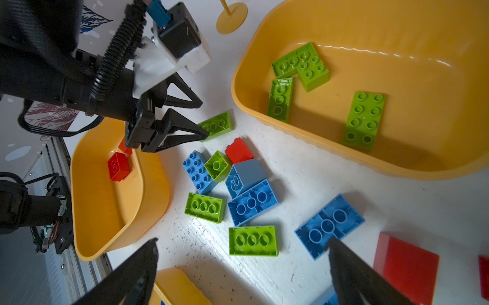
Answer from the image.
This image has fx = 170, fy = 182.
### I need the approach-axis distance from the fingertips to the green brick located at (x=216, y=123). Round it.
Around 22 cm to go.

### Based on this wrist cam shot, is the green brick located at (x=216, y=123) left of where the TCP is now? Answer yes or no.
Yes

